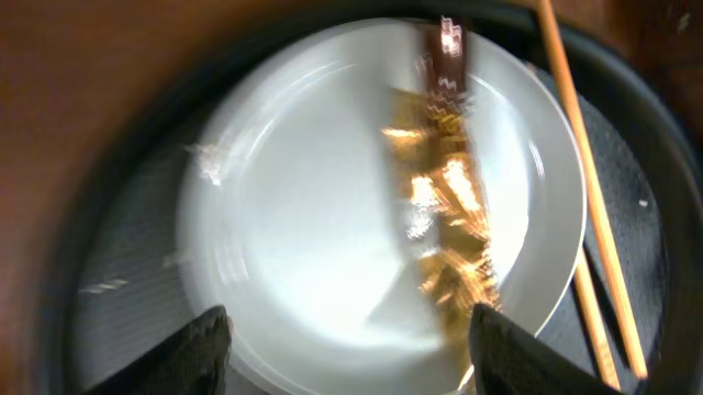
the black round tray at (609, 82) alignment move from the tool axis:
Right: 133 millimeters; up: 46 millimeters
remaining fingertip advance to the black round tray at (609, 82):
120 millimeters
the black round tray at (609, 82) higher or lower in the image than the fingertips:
Higher
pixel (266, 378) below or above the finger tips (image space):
Below
